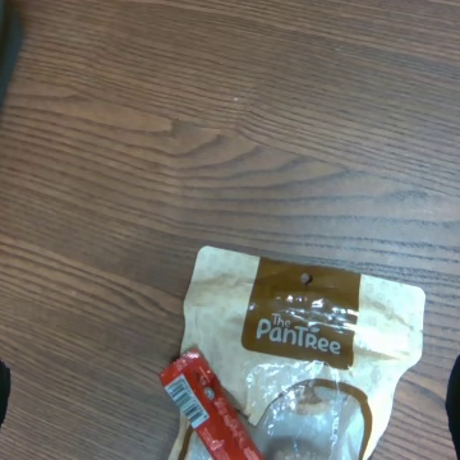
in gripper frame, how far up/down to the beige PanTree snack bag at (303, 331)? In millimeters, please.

109 mm down

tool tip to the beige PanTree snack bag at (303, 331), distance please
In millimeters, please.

191 mm

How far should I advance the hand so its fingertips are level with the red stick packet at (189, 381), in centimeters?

13 cm

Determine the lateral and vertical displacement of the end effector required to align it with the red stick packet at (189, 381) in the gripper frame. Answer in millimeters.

21 mm left, 141 mm down

